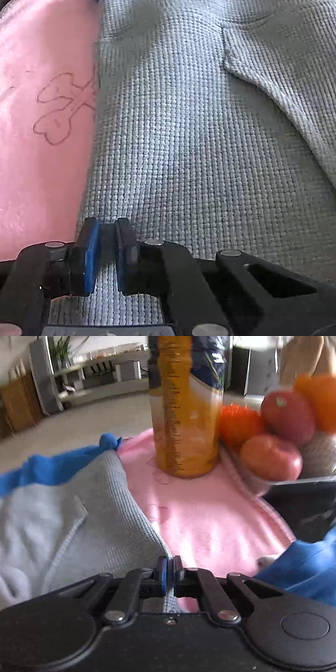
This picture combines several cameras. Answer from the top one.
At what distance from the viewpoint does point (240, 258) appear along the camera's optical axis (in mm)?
95

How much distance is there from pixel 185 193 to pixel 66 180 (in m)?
0.066

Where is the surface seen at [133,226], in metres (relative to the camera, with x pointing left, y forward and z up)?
(0.015, 0.156, -0.026)

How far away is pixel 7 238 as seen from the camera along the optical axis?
17.1 centimetres

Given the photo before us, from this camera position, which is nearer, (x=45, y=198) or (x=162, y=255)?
(x=162, y=255)

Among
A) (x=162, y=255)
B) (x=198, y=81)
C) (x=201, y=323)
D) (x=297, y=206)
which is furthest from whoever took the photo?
(x=198, y=81)

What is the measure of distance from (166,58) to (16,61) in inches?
4.84

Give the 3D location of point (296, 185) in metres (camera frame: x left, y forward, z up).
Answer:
(-0.062, 0.162, -0.009)

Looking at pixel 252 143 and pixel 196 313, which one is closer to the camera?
pixel 196 313

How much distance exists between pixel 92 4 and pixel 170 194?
17.8 centimetres

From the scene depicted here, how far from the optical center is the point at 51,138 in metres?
0.200

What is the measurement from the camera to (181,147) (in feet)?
0.581

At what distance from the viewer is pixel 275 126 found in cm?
17.8

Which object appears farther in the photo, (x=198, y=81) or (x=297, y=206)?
(x=198, y=81)

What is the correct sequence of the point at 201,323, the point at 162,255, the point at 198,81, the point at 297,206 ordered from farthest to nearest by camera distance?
1. the point at 198,81
2. the point at 297,206
3. the point at 162,255
4. the point at 201,323

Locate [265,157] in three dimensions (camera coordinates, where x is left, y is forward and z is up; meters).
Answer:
(-0.049, 0.171, 0.005)

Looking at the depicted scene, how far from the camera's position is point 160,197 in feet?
0.537

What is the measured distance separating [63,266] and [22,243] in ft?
0.280

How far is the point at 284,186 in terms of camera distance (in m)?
0.162

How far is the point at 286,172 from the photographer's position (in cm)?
16.6

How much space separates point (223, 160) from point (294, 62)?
7.9 cm

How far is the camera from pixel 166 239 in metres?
0.153

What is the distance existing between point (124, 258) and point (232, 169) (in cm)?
8.4
